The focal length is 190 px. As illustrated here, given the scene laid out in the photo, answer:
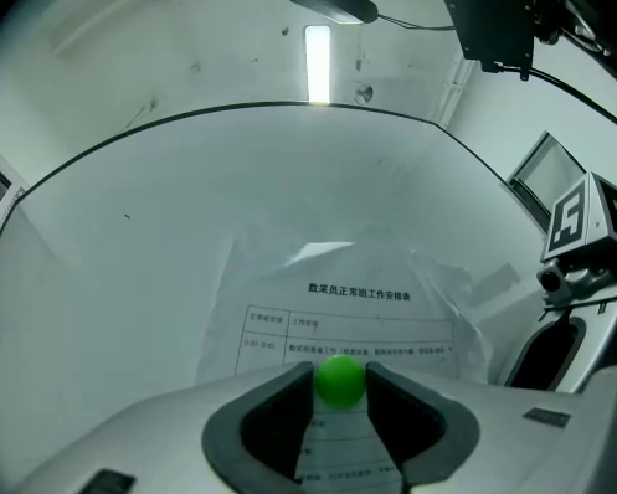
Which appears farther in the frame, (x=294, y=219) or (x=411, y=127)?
(x=411, y=127)

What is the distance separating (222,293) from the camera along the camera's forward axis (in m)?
0.115

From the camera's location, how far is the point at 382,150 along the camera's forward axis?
0.257 m

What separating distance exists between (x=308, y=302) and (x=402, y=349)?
7.7 cm

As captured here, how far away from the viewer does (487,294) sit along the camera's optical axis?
0.127 metres

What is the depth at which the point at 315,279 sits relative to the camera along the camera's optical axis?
0.406 feet

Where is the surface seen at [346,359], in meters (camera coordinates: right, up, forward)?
(0.022, -0.068, 0.099)

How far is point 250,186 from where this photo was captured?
17.5 cm

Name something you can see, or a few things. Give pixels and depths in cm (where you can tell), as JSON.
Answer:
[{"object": "whiteboard", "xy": [129, 264]}, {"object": "small green magnet", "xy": [340, 380], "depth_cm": 9.3}, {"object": "monitor", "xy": [548, 178]}]

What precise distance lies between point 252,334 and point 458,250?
20.1 centimetres

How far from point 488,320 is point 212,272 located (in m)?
0.227

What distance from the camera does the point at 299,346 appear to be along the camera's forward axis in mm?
110

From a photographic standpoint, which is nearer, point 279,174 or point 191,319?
point 191,319

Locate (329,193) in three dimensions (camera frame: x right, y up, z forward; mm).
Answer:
(20, 53, 180)

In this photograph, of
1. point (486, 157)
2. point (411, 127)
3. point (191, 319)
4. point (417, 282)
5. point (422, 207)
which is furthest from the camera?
point (486, 157)

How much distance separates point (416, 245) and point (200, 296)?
17.5 centimetres

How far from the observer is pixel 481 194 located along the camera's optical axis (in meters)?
0.246

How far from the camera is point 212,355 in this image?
3.64 inches
